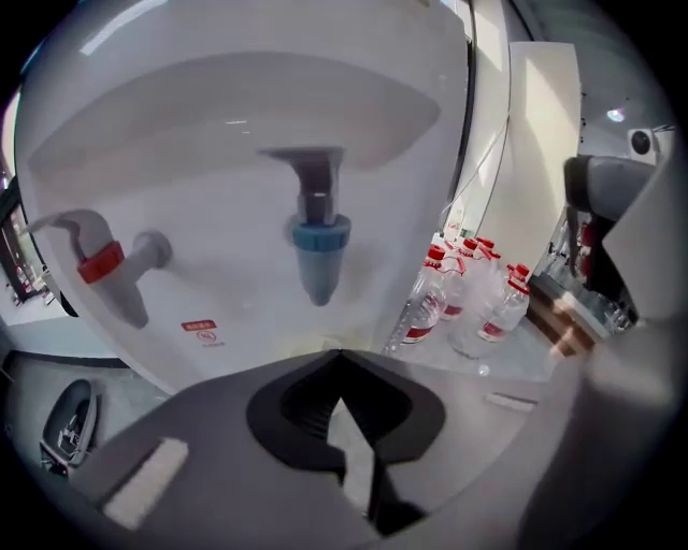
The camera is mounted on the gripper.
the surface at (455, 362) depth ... 0.598 meters
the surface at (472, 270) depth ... 0.562 meters
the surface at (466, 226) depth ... 0.925 meters
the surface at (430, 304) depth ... 0.494 meters
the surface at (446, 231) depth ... 0.988 meters
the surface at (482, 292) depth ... 0.586 meters
